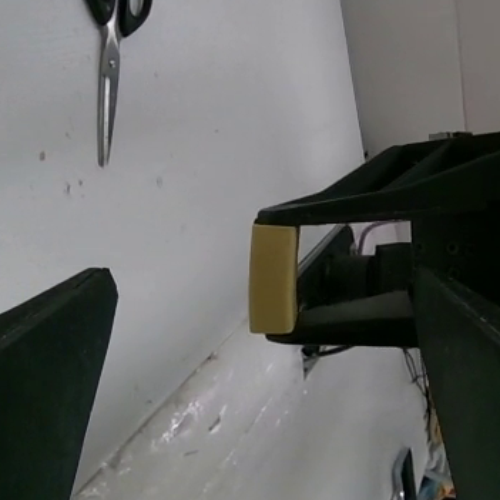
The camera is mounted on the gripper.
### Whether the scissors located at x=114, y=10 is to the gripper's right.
No

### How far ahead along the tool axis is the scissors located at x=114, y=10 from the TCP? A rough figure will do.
0.27 meters

